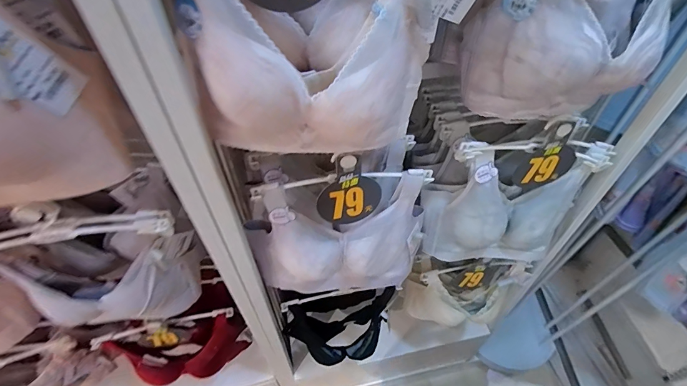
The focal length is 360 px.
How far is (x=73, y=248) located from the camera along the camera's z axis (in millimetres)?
567

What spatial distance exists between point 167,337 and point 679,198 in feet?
4.09

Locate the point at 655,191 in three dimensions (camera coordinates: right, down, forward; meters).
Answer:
(0.808, -0.005, 0.918)

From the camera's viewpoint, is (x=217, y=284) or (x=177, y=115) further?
(x=217, y=284)

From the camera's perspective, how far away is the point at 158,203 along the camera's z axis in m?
0.60

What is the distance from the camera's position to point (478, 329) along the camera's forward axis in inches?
42.57

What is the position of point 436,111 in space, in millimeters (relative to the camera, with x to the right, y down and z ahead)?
(165, -144, 638)

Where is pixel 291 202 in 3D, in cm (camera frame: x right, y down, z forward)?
(-8.4, 1.6, 59.3)

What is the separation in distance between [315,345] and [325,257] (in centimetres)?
40.4

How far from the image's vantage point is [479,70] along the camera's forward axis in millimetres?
495

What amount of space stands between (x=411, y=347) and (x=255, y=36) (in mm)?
1036

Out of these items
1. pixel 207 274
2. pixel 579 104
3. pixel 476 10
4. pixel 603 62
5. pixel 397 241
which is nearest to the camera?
pixel 603 62

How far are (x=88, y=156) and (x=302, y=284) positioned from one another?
1.350 feet

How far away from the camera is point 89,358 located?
816 mm

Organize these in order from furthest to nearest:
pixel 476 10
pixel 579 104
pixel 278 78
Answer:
1. pixel 579 104
2. pixel 476 10
3. pixel 278 78

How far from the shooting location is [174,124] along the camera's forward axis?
0.38 meters

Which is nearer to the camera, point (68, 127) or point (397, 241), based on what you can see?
point (68, 127)

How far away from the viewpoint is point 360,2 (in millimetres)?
361

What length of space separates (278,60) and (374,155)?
0.34 m

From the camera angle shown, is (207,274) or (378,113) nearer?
(378,113)

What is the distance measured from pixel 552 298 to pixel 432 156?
1.08 meters

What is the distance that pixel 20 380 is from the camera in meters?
0.78

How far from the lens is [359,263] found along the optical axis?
2.016 feet
